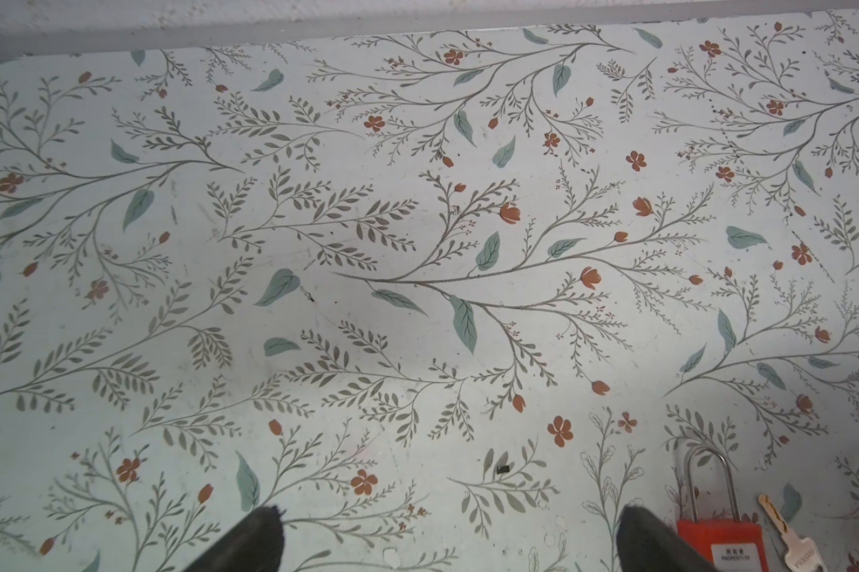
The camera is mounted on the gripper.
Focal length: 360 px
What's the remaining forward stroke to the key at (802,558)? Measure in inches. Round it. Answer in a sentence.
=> The approach-axis offset between the TCP and the key at (802,558) is 3 in.
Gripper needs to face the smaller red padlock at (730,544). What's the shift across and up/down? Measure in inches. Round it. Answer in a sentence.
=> To center the smaller red padlock at (730,544) on the tool axis, the gripper moves 6 in right and 4 in down.
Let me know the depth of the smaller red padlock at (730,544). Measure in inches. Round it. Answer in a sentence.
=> The range from the camera to the smaller red padlock at (730,544) is 8 in.
